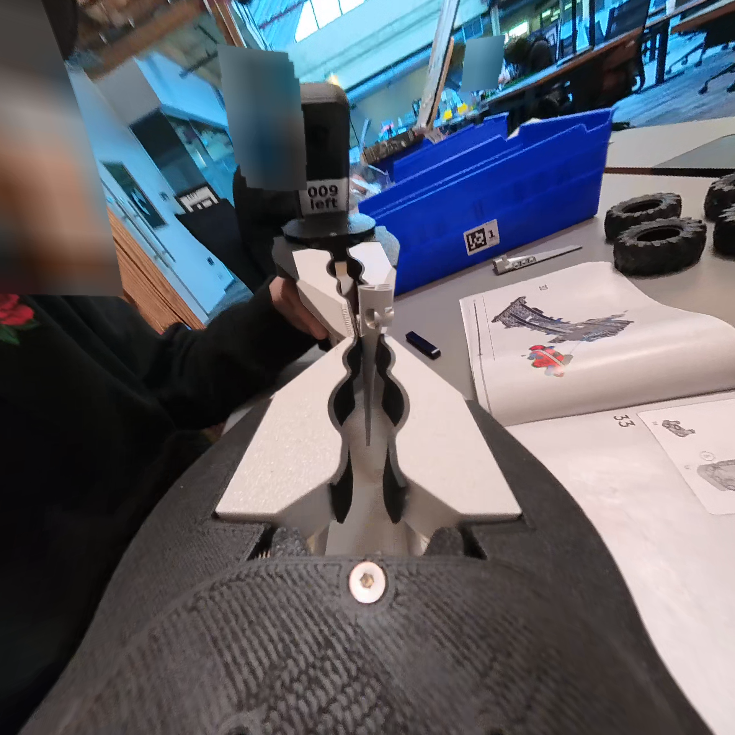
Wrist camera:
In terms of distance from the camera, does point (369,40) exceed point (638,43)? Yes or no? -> Yes
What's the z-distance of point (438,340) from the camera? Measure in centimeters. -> 29.8 centimetres
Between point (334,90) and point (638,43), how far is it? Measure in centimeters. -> 380.7 centimetres
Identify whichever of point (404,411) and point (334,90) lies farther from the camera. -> Point (334,90)
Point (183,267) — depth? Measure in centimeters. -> 405.9 centimetres
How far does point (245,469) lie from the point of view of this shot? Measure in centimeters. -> 7.2 centimetres
